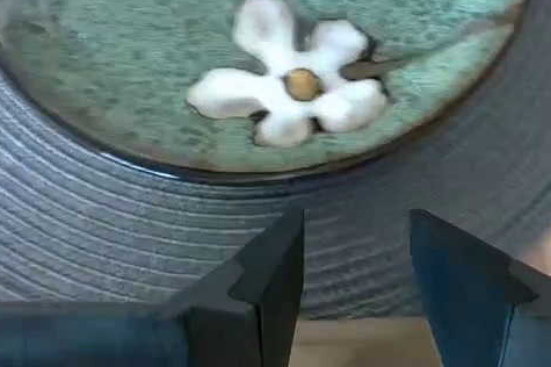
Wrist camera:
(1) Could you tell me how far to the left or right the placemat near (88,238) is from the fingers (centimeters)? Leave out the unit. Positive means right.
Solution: -9.5
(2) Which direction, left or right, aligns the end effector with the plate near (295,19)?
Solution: left
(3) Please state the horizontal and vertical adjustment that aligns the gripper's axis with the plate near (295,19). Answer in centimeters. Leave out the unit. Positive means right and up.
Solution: [-2.2, 5.8]
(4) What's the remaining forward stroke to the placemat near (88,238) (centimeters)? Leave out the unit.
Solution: 2.1
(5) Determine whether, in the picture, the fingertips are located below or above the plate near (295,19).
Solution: below
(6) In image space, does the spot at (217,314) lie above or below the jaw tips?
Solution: below
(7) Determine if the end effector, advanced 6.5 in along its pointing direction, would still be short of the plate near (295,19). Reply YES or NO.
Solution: NO
